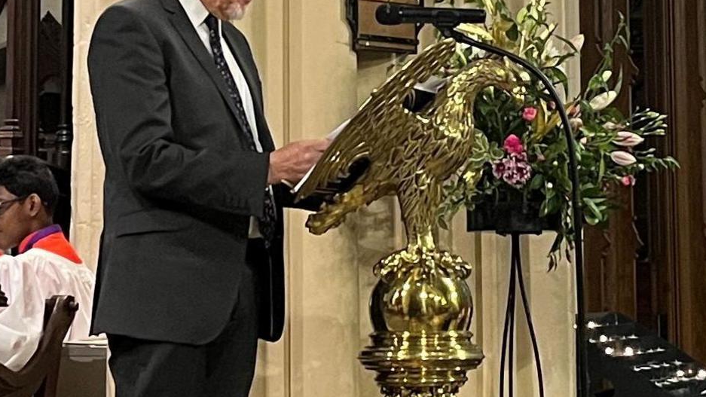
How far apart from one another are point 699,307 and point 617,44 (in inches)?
80.5

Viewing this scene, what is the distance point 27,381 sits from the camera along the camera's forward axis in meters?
5.30

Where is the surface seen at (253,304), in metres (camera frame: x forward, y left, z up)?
(3.65, 0.21, -0.22)

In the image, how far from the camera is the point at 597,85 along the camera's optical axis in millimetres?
4704

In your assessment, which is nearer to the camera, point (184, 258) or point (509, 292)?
point (184, 258)

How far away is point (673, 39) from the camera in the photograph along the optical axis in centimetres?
805

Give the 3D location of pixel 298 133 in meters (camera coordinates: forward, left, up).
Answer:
(5.01, 0.16, 0.19)

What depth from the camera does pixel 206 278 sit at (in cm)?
351

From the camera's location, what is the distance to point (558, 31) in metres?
5.59

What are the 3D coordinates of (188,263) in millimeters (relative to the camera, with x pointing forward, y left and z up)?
(3499, 330, -131)

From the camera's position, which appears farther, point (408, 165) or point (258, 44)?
point (258, 44)

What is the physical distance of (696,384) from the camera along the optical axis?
520cm

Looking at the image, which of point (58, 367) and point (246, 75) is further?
point (58, 367)

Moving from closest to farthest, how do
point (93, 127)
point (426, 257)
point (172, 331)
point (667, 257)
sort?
point (172, 331) < point (426, 257) < point (93, 127) < point (667, 257)

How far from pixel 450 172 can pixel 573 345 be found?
61.6 inches

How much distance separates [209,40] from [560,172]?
1300 millimetres

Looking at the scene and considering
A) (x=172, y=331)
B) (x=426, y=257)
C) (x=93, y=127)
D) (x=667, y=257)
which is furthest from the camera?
(x=667, y=257)

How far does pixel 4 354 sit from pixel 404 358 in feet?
6.31

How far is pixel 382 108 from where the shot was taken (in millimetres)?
3893

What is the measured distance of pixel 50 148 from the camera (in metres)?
8.89

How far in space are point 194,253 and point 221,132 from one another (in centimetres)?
27

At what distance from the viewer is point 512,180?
4.61m

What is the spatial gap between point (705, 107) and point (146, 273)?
5.36 metres
